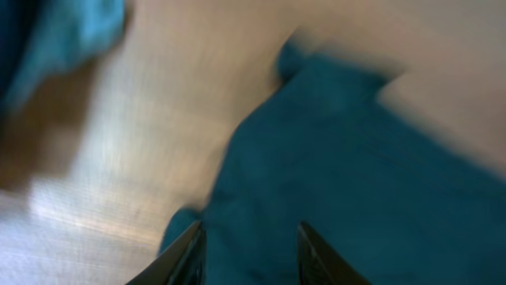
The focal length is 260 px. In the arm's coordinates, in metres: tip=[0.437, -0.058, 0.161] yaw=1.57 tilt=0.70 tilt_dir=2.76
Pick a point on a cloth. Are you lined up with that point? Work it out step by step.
Cloth: at (330, 165)
Where the gripper would land if it went straight down: (200, 206)
Offset right in the image ≈ 0.152 m
Offset up in the image ≈ 0.046 m
Image right, in the arm's axes = (cos(yaw), sin(yaw)) = (cos(1.57), sin(1.57)) = (0.001, 1.000)
Image up, in the arm's axes = (-sin(yaw), cos(yaw)) = (-1.000, 0.001)
Move = offset right * image right + offset up * image up = 0.152 * (0.001, 1.000) + 0.046 * (-1.000, 0.001) = (-0.046, 0.152) m
New position = tip + move = (0.437, -0.058) + (-0.046, 0.152) = (0.391, 0.094) m
Distance to move = sqrt((-0.046)^2 + 0.152^2) = 0.159 m
Lined up (within 0.02 m)? 0.159 >= 0.02, so no
